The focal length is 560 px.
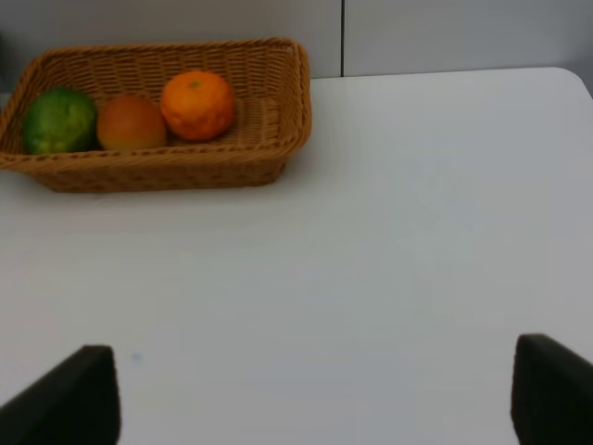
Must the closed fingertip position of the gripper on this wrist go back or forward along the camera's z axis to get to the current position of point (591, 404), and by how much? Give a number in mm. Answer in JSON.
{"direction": "back", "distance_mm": 30}

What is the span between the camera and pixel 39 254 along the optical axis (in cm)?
51.3

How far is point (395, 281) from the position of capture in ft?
1.530

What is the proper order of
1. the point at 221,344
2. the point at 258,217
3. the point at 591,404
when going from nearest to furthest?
the point at 591,404 < the point at 221,344 < the point at 258,217

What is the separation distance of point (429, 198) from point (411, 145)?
0.080 meters

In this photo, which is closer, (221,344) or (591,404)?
(591,404)

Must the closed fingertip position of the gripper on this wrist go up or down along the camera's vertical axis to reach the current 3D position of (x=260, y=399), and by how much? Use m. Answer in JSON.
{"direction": "down", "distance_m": 0.094}

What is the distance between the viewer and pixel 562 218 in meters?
0.501

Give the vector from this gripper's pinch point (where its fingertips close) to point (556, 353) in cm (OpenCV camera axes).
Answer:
(4.4, -0.7, -1.5)

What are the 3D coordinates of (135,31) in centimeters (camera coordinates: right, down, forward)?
(-17.6, -21.5, 62.4)

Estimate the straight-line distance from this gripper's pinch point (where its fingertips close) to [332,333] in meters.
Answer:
0.322

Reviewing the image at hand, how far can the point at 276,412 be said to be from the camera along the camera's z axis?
397 millimetres

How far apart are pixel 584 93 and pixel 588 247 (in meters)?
0.233

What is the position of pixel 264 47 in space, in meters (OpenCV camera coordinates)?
(-0.033, -0.196, 0.616)

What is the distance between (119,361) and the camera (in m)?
0.434

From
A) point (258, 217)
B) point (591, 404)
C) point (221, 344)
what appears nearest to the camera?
point (591, 404)

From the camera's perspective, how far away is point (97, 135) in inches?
21.46

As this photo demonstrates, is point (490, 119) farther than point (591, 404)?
Yes

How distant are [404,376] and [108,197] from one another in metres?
0.335

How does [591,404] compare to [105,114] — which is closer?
[591,404]

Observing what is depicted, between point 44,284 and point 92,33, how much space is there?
0.975 feet

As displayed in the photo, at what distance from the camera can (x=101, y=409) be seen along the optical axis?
0.111 m

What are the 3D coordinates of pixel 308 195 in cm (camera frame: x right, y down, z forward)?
(1.3, -3.1, 54.3)

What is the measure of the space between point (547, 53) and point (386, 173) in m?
0.264

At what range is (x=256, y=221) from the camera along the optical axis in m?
0.524

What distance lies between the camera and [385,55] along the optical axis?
650mm

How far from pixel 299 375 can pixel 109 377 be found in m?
0.312
